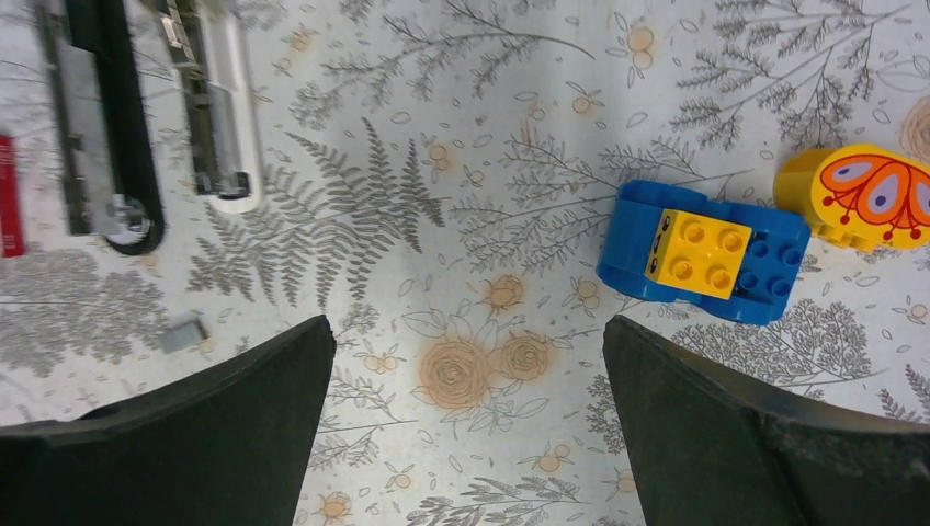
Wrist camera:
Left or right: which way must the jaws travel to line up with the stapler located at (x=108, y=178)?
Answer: Left, that's it.
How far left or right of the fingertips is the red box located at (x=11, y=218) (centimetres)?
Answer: Something like 26 centimetres left.
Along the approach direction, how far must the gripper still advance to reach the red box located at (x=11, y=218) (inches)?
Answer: Looks like 4 inches.
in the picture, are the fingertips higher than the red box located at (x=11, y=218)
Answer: No.
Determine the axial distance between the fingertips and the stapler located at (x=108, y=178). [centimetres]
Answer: Around 11 centimetres to go.
